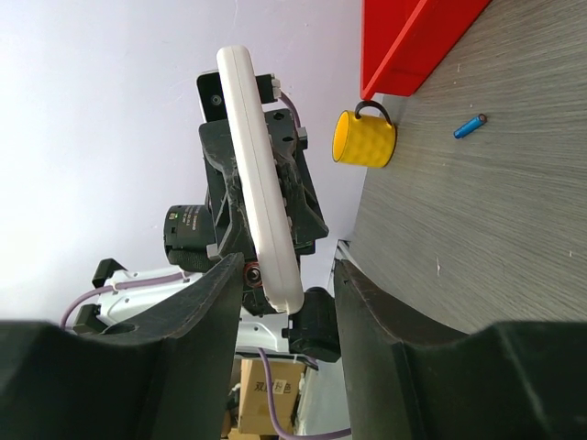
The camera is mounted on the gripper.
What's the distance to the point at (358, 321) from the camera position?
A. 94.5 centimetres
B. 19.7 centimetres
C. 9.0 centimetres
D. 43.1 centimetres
C
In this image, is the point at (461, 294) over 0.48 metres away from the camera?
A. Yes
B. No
B
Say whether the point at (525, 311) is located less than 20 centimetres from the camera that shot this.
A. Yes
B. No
B
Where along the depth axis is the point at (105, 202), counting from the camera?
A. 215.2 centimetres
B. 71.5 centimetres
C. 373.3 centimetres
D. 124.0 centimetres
B
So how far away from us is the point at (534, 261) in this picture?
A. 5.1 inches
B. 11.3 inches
B
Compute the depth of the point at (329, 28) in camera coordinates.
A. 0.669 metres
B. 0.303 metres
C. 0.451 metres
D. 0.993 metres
A
